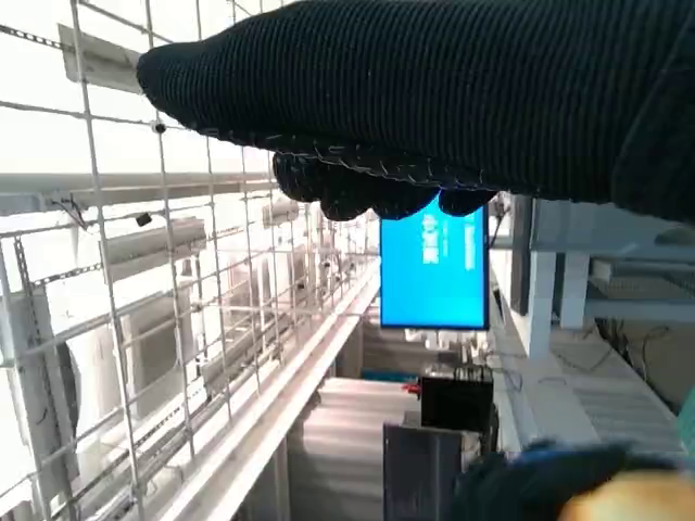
Next, the distance between the point at <329, 43> and the glove at <434, 98>. [cm]
=> 1.7
How far does the glove at <434, 98> lie from the point of view of this shot (cm)?
=> 5.8
Find the real distance, not the image one, between the point at <315, 21> and the point at <496, 67>. [cm]
=> 2.7
In this picture, how far from the camera is the point at <245, 55> (cm)?
=> 6.6
From this vantage point, how far off is the point at <329, 43> (cm)?
=> 6.1
How far are the point at <512, 168> and the point at <245, 55> from each other (cm)?
=> 4.2
Does the point at <315, 21> sit beyond the 3 cm mark from the camera? Yes or no?
=> yes
